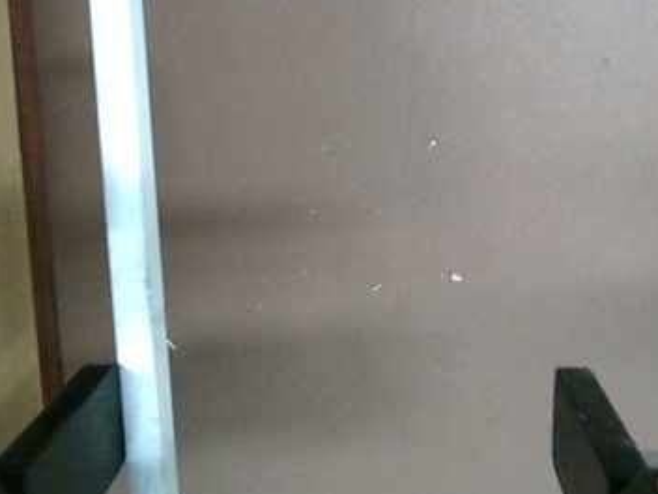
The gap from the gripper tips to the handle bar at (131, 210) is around 0.067 m.
